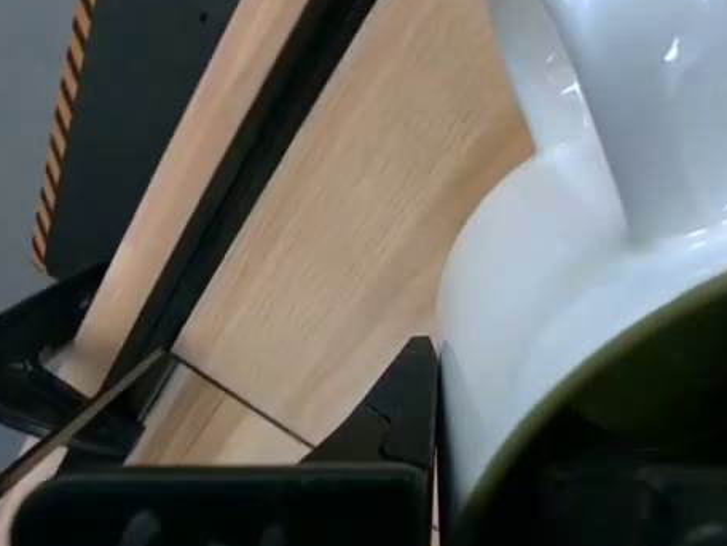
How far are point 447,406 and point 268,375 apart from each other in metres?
0.097

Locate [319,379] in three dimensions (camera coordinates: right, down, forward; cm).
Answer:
(-1.3, 3.3, 16.2)

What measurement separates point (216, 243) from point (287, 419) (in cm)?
6.3

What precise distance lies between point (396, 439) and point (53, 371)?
21.3cm

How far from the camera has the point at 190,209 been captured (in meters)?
0.191

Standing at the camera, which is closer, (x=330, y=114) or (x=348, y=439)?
(x=348, y=439)

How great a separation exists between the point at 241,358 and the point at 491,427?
0.374 feet

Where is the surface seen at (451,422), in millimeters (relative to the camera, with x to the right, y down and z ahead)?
(14, 23, 78)

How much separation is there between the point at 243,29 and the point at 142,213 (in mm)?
81

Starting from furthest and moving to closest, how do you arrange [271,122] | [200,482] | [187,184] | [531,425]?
[187,184]
[271,122]
[531,425]
[200,482]

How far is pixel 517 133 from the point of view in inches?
4.89

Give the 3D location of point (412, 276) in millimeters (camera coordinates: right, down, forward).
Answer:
(14, 1, 144)

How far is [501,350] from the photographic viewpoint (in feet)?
0.247

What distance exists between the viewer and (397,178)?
0.442 feet

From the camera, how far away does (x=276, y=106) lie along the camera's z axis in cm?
15.8

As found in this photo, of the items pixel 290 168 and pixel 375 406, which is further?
pixel 290 168

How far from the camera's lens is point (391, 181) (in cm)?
13.5

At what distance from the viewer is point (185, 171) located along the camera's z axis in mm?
189

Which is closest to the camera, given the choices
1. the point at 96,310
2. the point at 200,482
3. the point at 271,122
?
the point at 200,482

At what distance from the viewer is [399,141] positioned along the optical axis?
131 millimetres

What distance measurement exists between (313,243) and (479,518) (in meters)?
0.096

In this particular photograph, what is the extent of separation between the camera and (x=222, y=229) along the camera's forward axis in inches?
6.91

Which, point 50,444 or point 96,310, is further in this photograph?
point 96,310
